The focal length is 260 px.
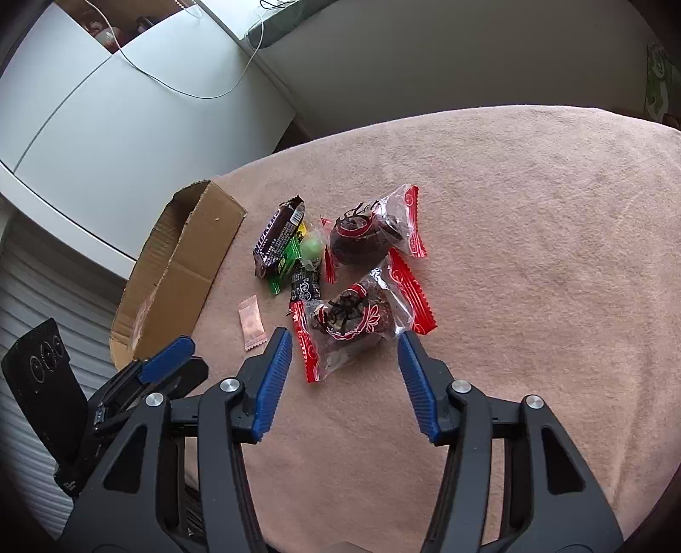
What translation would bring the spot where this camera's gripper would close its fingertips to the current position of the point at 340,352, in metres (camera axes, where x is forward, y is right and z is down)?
(0.020, -0.002, 0.012)

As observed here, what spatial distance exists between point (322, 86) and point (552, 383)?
31.34 inches

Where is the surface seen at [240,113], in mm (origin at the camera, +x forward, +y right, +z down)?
(558, -263, -404)

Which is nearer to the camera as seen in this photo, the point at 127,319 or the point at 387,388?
the point at 387,388

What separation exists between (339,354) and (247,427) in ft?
0.30

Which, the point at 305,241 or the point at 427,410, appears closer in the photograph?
the point at 427,410

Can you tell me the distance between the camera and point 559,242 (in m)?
0.12

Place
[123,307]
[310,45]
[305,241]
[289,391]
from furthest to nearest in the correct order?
[310,45]
[123,307]
[305,241]
[289,391]

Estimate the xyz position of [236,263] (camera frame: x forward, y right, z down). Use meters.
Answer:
(0.270, -0.115, -0.005)

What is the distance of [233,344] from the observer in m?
0.22

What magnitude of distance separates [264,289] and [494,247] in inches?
7.42

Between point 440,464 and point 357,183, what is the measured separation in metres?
0.22

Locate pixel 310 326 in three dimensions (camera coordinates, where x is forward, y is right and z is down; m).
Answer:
(0.163, -0.020, 0.037)

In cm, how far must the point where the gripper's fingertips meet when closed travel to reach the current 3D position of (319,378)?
4.4

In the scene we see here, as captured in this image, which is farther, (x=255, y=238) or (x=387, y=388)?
(x=255, y=238)

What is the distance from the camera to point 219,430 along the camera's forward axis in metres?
0.06

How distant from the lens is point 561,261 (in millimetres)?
115

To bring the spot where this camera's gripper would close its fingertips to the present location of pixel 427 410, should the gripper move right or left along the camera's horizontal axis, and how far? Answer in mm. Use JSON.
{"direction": "right", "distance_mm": 26}

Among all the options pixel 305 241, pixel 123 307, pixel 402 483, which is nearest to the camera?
pixel 402 483

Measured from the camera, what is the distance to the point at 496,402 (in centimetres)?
7.0

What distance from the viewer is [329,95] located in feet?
2.10

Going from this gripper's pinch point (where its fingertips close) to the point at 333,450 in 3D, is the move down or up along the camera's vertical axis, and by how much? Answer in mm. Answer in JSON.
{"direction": "down", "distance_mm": 75}

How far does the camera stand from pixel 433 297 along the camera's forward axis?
5.93 inches

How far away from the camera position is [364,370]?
151mm

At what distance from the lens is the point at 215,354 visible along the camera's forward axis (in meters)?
0.22

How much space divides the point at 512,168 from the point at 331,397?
20.6 centimetres

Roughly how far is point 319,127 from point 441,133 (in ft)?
2.25
